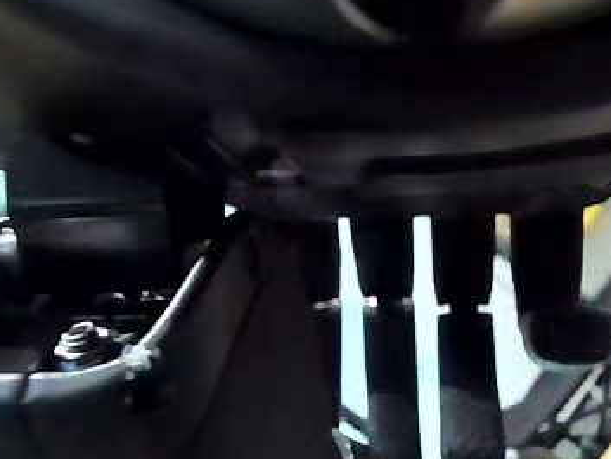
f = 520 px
Question: Measure how far pixel [18, 317] and pixel [277, 276] are from each other. In inches, please. Just the number.
Answer: 1.2

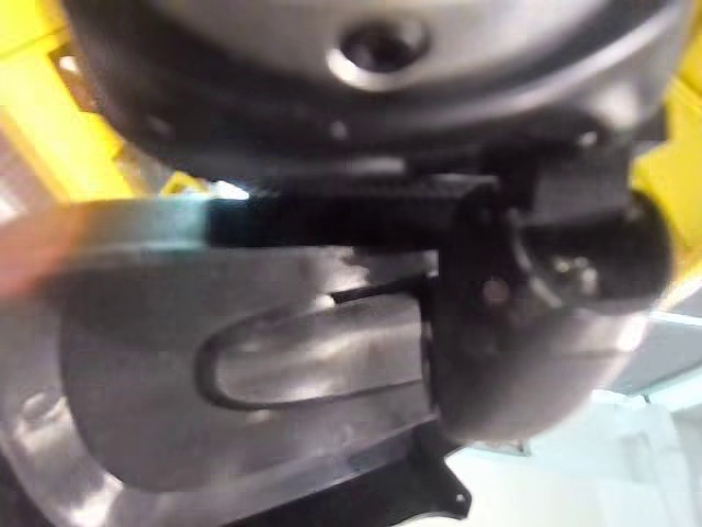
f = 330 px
Question: Measure how far pixel [150, 138] and pixel [201, 387] are from each other. In inches, please. Just the number.
Answer: 1.9

